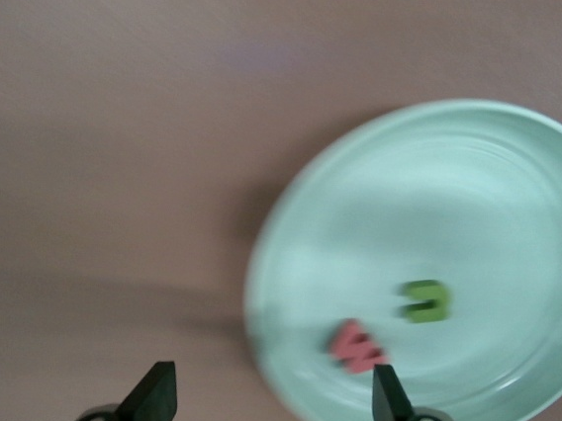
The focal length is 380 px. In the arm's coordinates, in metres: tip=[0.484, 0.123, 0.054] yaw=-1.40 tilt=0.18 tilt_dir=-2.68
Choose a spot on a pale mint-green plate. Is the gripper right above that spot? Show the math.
Pale mint-green plate: pixel (481, 197)
Spot straight below the gripper: (277, 327)
Error right in the image ≈ 0.108 m
Error up in the image ≈ 0.067 m
Image right, in the arm's axes = (cos(yaw), sin(yaw)) = (cos(-1.40), sin(-1.40)) = (0.170, -0.985)
Image up, in the arm's axes = (-sin(yaw), cos(yaw)) = (0.985, 0.170)
Move = error right × image right + error up × image up = 0.108 × (0.170, -0.985) + 0.067 × (0.985, 0.170) = (0.084, -0.095) m
Goal = tip + move = (0.484, 0.123) + (0.084, -0.095) = (0.568, 0.028) m
Length of the move = √(0.084² + (-0.095)²) = 0.127 m
Lined up (within 0.02 m)? 0.127 ≥ 0.02, so no
